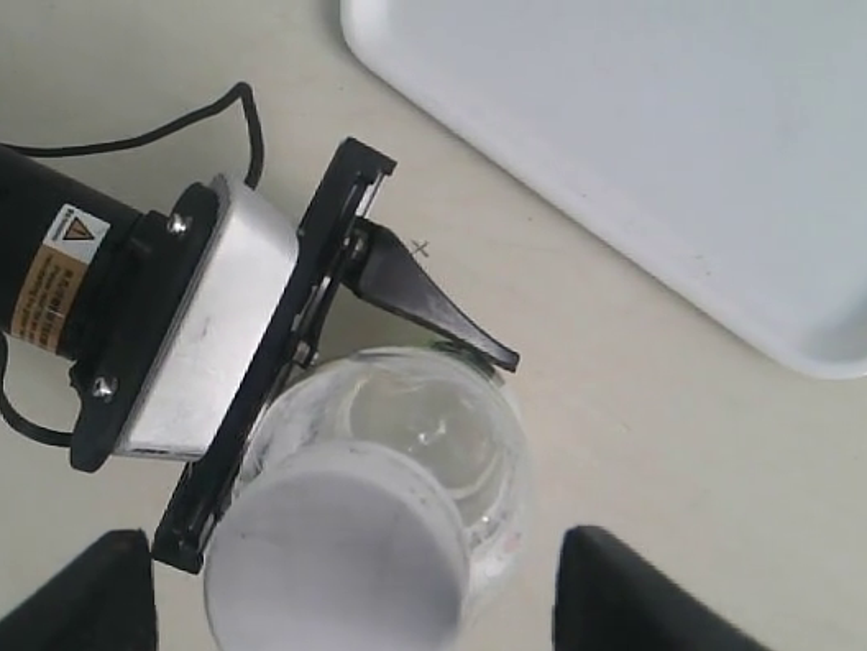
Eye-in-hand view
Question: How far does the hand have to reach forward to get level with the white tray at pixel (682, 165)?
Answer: 22.7 cm forward.

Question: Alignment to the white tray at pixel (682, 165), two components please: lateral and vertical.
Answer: 13.2 cm right and 3.5 cm up, roughly.

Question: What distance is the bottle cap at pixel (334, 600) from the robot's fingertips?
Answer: roughly 0.5 cm

